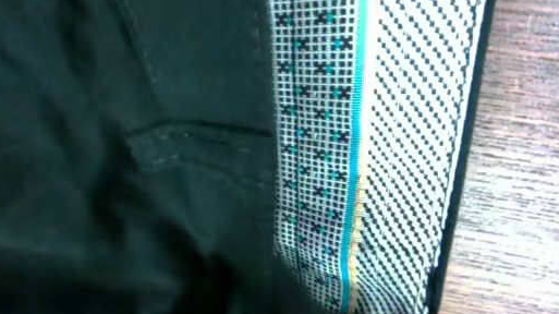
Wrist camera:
From where the picture was taken, the point at column 478, row 164 is about 8.8 centimetres away.
From where the picture was taken, the point at column 302, row 248 is about 10.0 centimetres away.
From where the picture was taken, the point at column 79, row 92 is about 9.2 centimetres away.
From where the picture was taken, the point at column 399, row 106 is about 8.1 centimetres away.
